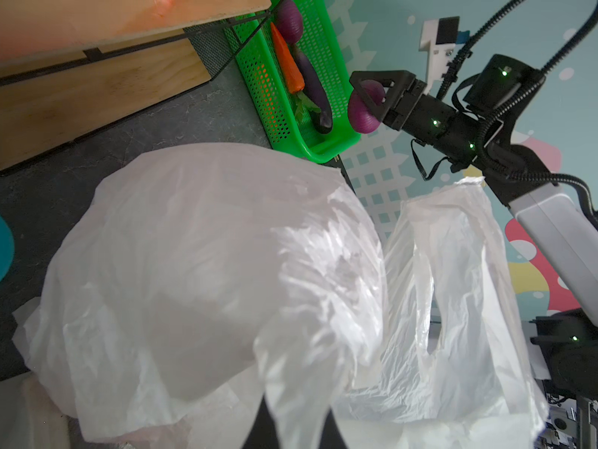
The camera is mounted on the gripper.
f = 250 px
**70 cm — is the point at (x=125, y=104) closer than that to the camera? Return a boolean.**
True

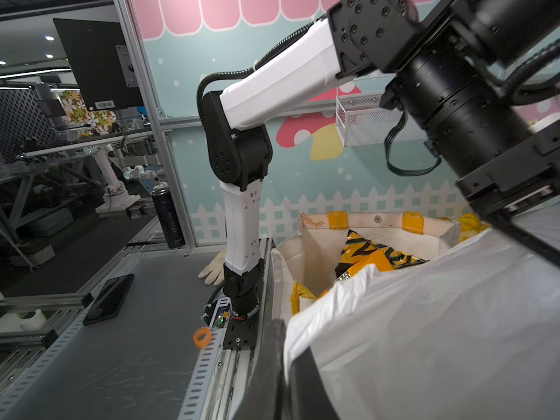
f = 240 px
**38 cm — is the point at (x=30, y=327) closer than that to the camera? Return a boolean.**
False

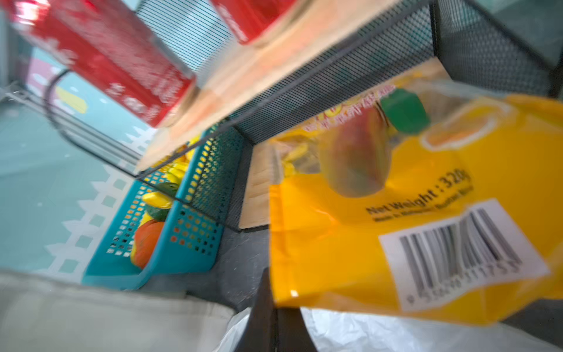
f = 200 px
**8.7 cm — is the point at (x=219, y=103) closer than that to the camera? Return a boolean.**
False

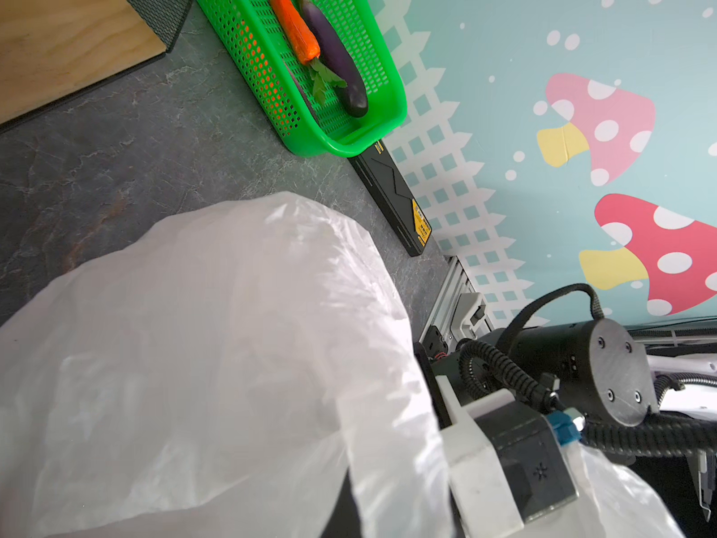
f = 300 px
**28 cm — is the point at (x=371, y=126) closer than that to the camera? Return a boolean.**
False

